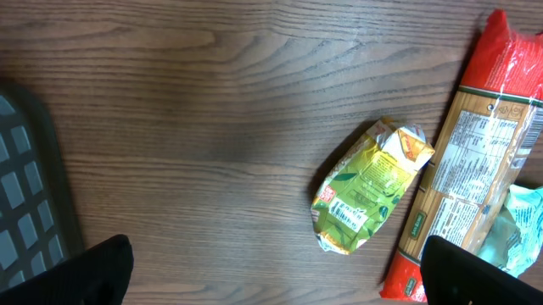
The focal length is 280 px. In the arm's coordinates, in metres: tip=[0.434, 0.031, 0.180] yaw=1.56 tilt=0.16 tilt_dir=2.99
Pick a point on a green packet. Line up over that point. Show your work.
Green packet: at (370, 177)
Going straight down, the gripper lands at: (268, 130)
Error right in the picture ≈ 0.089 m
Error up in the picture ≈ -0.031 m
Picture right, in the arm's axes = (cos(yaw), sin(yaw)) = (cos(1.56), sin(1.56)) = (0.011, 1.000)
Picture up, in the arm's axes = (-sin(yaw), cos(yaw)) = (-1.000, 0.011)
Move = error right * picture right + error up * picture up = 0.089 * (0.011, 1.000) + (-0.031) * (-1.000, 0.011) = (0.032, 0.089) m
Goal = tip + move = (0.434, 0.031) + (0.032, 0.089) = (0.466, 0.120) m
Distance to move = sqrt(0.032^2 + 0.089^2) = 0.095 m
Lined up already (within 0.02 m)? 0.095 >= 0.02, so no
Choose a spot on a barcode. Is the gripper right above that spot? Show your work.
Barcode: at (351, 216)
Going straight down, the gripper lands at: (268, 130)
Error right in the picture ≈ 0.079 m
Error up in the picture ≈ -0.074 m
Picture right, in the arm's axes = (cos(yaw), sin(yaw)) = (cos(1.56), sin(1.56)) = (0.011, 1.000)
Picture up, in the arm's axes = (-sin(yaw), cos(yaw)) = (-1.000, 0.011)
Move = error right * picture right + error up * picture up = 0.079 * (0.011, 1.000) + (-0.074) * (-1.000, 0.011) = (0.075, 0.078) m
Goal = tip + move = (0.434, 0.031) + (0.075, 0.078) = (0.509, 0.109) m
Distance to move = sqrt(0.075^2 + 0.078^2) = 0.108 m
Lined up (within 0.02 m)? 0.108 >= 0.02, so no
